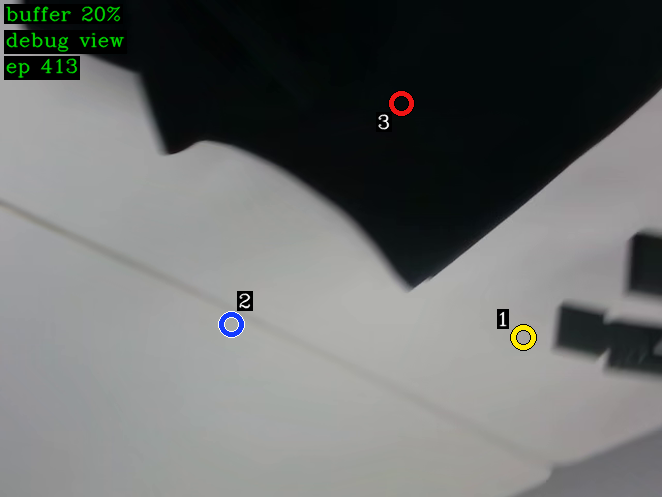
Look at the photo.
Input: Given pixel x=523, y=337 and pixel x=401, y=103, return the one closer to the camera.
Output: pixel x=401, y=103
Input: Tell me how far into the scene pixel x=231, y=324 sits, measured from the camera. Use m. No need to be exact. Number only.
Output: 0.42
